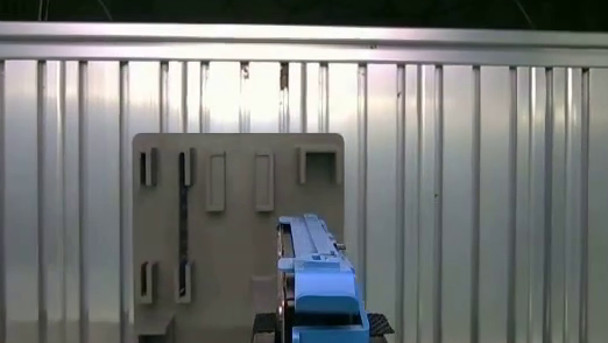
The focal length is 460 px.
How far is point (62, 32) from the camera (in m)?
0.45
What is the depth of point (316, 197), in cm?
46.0
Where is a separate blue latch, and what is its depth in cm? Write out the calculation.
Position in the image: (330, 329)
Opposite edges: (294, 323), (366, 317)
Span in pixels = sqrt((366 - 294)^2 + (323 - 317)^2) = 72 px
True span: about 2.0 cm
Depth = focal length * true span / span in pixels = 460 * 2.0 / 72 = 12.8 cm
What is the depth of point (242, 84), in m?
0.47
